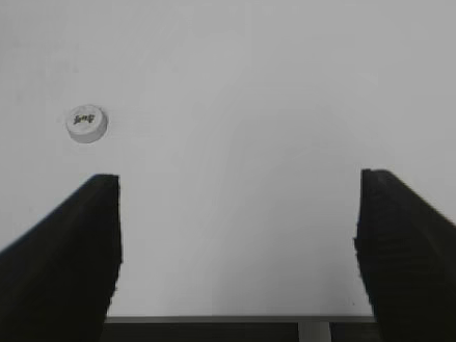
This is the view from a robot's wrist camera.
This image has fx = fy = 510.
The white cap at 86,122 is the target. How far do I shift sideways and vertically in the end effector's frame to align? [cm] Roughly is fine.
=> 12cm left and 11cm down
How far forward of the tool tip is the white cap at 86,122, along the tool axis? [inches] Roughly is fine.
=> About 11in
